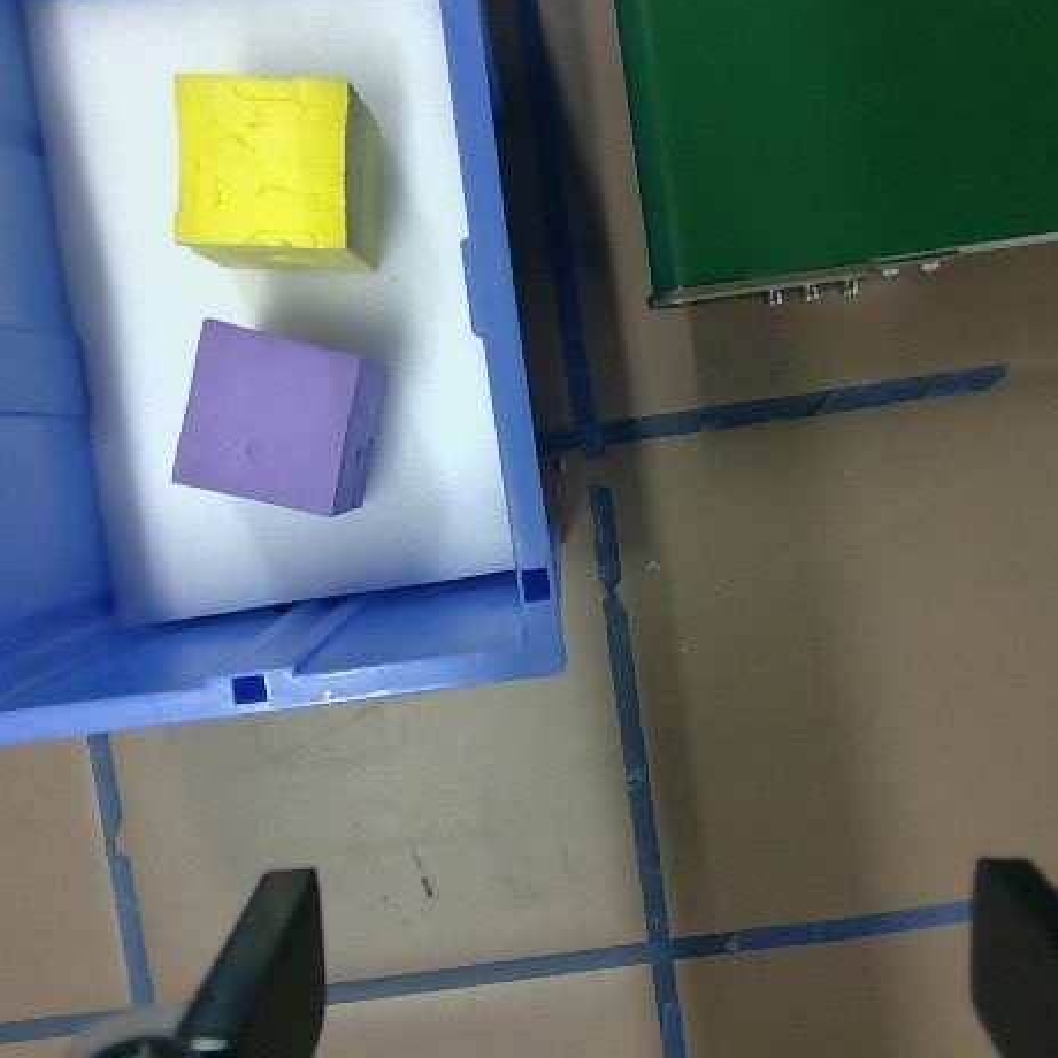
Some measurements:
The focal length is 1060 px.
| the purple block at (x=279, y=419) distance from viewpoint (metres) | 0.369 |
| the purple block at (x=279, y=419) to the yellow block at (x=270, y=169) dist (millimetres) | 86 |
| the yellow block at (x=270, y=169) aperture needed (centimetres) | 7.1 |
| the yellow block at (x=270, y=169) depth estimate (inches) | 14.4 |
